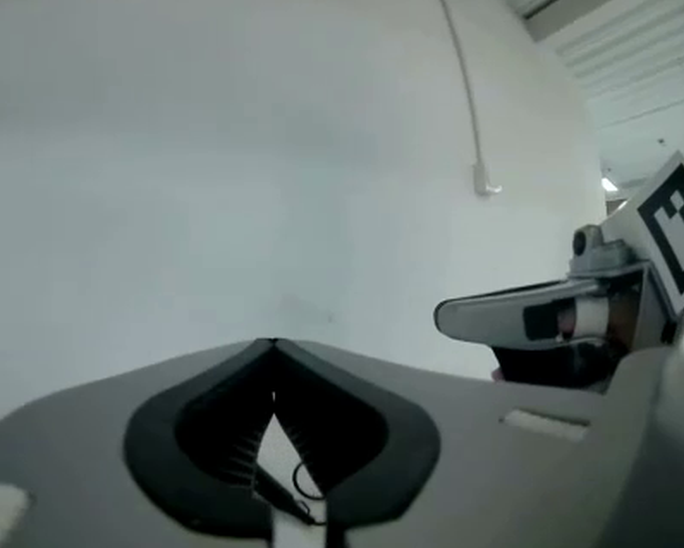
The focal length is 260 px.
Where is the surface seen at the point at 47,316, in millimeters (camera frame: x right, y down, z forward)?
(-533, 123, 302)

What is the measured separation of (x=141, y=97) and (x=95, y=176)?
0.620 ft

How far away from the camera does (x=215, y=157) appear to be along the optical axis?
418mm

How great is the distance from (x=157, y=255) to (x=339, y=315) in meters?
0.39

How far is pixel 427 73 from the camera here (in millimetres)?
656

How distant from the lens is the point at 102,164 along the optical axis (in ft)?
1.04

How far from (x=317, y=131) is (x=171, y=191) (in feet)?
1.11

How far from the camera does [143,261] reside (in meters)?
0.38

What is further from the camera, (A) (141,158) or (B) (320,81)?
(B) (320,81)

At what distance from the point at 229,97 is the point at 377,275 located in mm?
512

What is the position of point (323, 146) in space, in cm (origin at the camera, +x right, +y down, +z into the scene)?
(-3.0, -27.5, 52.1)

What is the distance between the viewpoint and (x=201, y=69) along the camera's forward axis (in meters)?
0.37

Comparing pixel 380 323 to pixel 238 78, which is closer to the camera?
pixel 238 78

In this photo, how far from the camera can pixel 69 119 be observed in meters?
0.26

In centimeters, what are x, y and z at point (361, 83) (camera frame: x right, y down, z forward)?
(7.4, -47.0, 55.1)

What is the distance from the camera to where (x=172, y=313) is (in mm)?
418

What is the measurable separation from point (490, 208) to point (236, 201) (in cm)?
77.3

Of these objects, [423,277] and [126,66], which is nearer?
[126,66]

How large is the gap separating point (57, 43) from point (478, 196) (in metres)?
1.21

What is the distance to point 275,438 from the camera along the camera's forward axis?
0.46m

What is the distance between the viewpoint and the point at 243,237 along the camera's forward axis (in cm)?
46.4
